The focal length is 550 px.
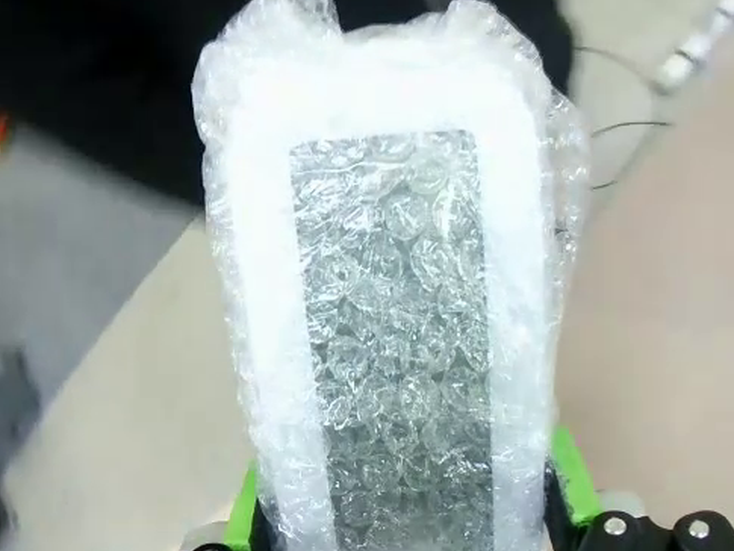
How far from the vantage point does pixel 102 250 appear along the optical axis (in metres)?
1.931

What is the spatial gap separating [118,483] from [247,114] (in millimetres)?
1939

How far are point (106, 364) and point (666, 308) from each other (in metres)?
1.828

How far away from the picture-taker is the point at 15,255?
2156mm

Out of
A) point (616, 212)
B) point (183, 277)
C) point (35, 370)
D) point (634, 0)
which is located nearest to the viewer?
point (616, 212)

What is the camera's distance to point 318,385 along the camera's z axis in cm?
10.9

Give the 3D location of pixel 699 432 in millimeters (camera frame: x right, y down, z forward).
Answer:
(279, 128, 386)

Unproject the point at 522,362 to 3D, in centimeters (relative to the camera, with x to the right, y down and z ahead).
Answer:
(3.3, 1.8, 11.1)

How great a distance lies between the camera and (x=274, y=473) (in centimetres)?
11.3

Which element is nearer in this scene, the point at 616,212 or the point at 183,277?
the point at 616,212

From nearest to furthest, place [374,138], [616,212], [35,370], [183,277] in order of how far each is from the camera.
1. [374,138]
2. [616,212]
3. [183,277]
4. [35,370]

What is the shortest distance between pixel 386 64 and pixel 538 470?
0.094 m

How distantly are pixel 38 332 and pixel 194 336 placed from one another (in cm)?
90.7

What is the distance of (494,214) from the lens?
0.345 feet

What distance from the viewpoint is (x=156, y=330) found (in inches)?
67.38

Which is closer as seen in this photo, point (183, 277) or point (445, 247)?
point (445, 247)

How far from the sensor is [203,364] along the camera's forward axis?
1.618 meters

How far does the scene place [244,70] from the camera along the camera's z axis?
10.2cm

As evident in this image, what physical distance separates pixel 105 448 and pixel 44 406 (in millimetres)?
423

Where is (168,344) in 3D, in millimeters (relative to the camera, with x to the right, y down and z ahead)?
(-641, 217, 1681)

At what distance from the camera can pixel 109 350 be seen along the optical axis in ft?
5.857

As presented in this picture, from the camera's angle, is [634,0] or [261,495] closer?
[261,495]

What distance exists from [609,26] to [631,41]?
9.6 cm
